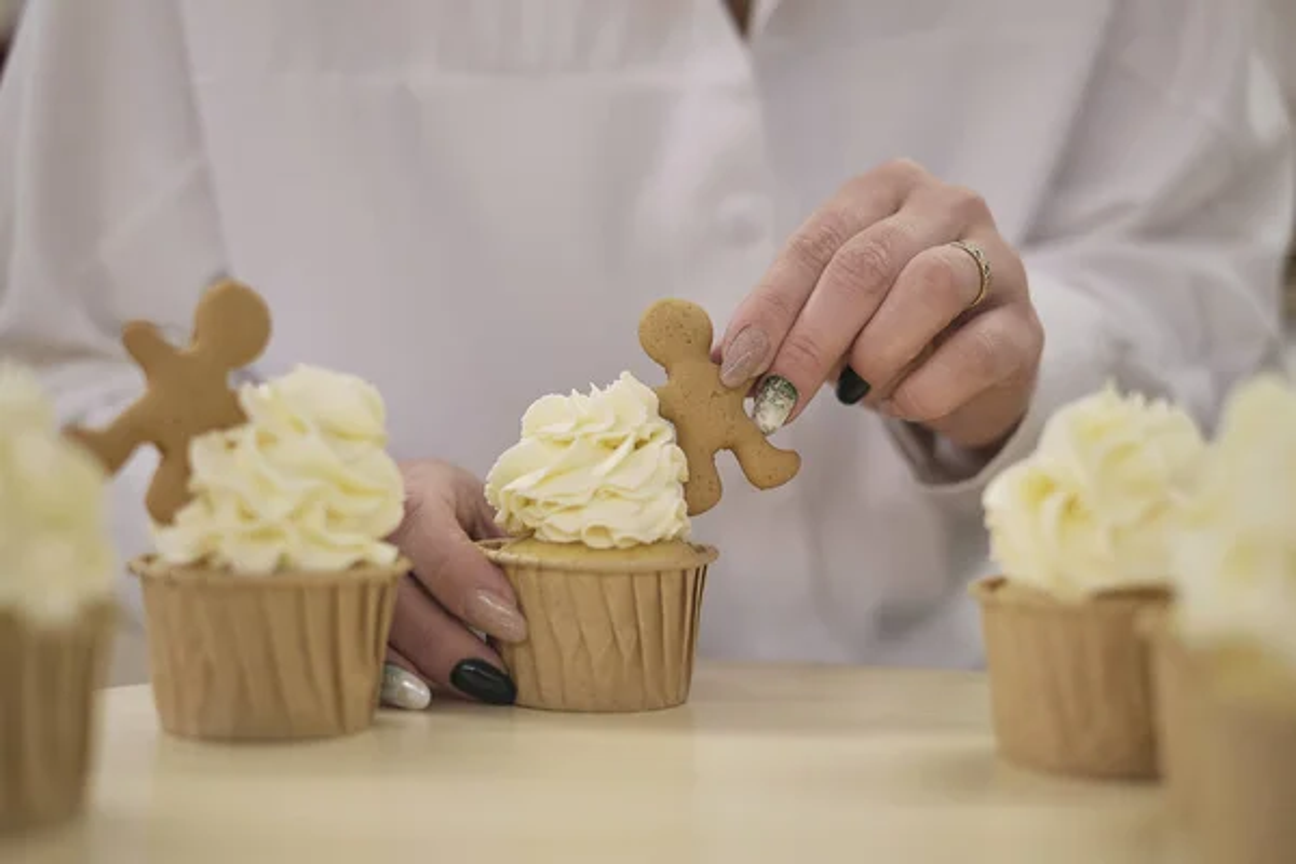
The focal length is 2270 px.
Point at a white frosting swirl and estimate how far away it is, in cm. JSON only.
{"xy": [292, 482], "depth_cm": 57.3}
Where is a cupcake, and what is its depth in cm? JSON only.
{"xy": [262, 534], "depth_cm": 57.4}
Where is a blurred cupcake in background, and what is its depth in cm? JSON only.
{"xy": [1085, 582], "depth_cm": 54.2}
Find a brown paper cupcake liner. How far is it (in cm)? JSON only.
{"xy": [266, 651], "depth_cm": 57.2}
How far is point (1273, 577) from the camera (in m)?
0.459
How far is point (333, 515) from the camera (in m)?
0.585
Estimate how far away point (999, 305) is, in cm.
74.5
